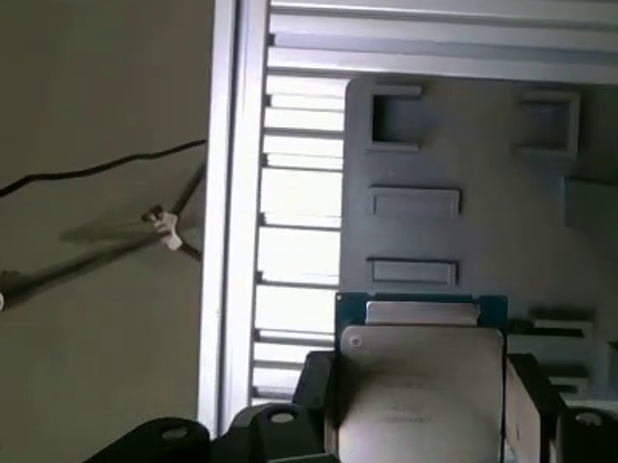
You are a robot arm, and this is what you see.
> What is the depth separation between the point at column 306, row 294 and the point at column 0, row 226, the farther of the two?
About 91.6 cm.
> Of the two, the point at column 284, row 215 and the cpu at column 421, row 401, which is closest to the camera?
The cpu at column 421, row 401 is closer.
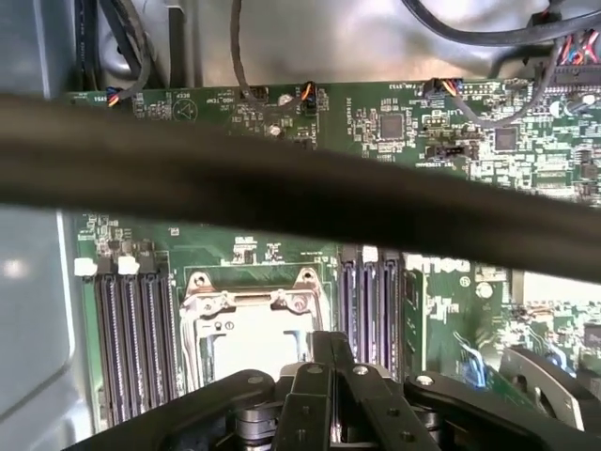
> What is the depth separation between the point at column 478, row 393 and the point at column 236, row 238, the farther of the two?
About 8.9 cm.
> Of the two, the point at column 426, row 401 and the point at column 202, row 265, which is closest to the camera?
The point at column 426, row 401 is closer.
